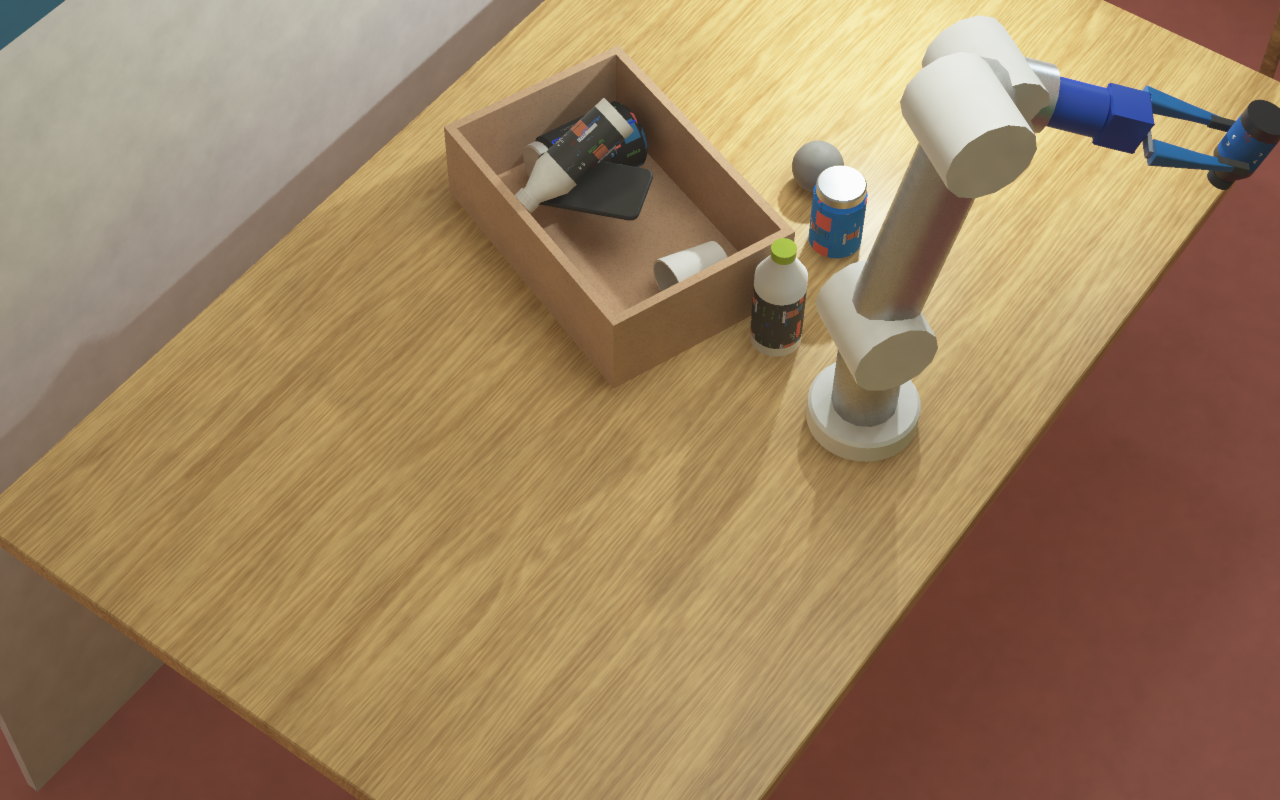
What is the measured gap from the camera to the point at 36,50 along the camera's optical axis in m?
2.357

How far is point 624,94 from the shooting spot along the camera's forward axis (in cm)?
276.4

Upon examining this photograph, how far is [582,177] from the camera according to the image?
2.598 metres

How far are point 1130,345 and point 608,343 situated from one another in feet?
4.812

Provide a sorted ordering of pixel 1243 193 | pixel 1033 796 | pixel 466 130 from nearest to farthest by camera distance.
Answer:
1. pixel 466 130
2. pixel 1033 796
3. pixel 1243 193

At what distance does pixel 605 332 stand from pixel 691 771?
1.758 feet

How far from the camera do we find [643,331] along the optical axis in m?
2.509

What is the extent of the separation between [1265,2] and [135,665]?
98.67 inches

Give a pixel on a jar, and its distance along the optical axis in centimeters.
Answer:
(838, 212), 261.2 centimeters

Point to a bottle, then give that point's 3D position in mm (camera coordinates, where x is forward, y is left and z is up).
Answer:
(779, 301), at (2507, -163, 115)

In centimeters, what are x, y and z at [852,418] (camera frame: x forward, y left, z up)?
(248.0, -24.6, -2.1)

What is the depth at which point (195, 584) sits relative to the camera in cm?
239.0

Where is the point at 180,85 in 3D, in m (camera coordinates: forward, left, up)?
(2.606, 0.559, 0.383)

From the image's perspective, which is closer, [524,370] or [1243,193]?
[524,370]

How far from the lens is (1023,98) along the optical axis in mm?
2276

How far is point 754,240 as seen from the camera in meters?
2.631

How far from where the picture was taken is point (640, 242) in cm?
269.4

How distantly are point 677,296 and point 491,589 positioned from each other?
0.408 metres

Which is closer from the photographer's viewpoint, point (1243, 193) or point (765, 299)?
point (765, 299)
